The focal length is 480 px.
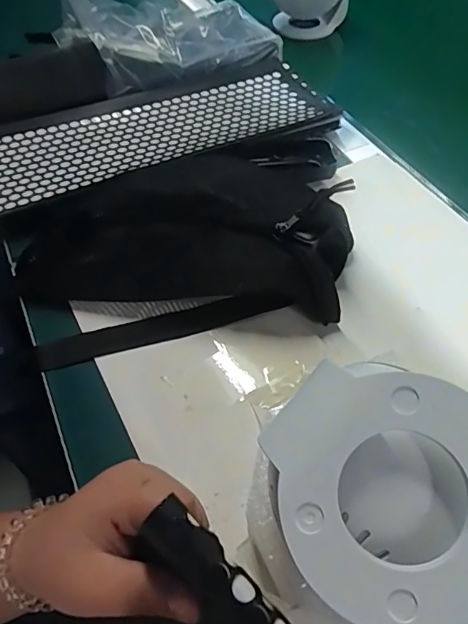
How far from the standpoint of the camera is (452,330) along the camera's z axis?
373 millimetres

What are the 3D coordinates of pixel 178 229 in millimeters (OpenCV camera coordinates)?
(-44, -68, 393)

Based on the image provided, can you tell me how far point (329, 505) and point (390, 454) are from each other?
0.034 m

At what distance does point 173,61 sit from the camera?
57.4 cm

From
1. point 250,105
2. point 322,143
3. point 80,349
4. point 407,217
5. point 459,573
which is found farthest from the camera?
point 250,105

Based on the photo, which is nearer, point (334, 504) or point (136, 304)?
point (334, 504)

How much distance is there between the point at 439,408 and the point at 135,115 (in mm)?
473

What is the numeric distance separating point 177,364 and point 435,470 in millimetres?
219

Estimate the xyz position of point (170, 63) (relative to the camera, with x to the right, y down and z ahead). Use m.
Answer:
(-0.073, -0.295, 0.568)

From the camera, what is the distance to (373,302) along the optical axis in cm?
39.3

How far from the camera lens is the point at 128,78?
56.5cm

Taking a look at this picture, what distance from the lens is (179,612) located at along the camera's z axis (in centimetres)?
21.4

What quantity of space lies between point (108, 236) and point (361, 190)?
0.238m

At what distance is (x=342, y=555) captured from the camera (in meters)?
0.180

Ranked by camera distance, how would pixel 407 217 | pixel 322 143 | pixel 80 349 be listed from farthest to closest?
pixel 322 143 > pixel 407 217 > pixel 80 349

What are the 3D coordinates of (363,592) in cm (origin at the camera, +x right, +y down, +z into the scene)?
(4.8, 10.2, 17.6)

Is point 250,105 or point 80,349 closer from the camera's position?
point 80,349

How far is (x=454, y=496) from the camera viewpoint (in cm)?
18.6

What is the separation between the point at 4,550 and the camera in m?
0.264

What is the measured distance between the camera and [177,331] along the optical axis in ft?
1.264

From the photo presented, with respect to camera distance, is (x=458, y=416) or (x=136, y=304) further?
(x=136, y=304)

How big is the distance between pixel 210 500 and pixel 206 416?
0.057m
